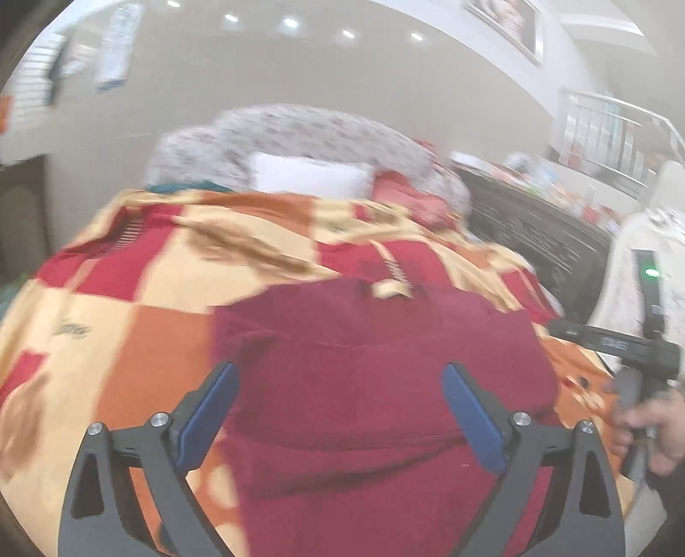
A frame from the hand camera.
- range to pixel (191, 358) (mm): 212
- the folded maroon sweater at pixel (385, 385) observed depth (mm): 231
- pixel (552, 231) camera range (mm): 829
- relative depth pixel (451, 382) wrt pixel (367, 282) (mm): -226
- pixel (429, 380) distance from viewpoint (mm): 241
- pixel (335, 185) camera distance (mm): 807
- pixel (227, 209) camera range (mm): 430
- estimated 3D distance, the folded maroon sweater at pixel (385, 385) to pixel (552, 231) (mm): 1093
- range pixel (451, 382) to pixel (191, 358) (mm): 220
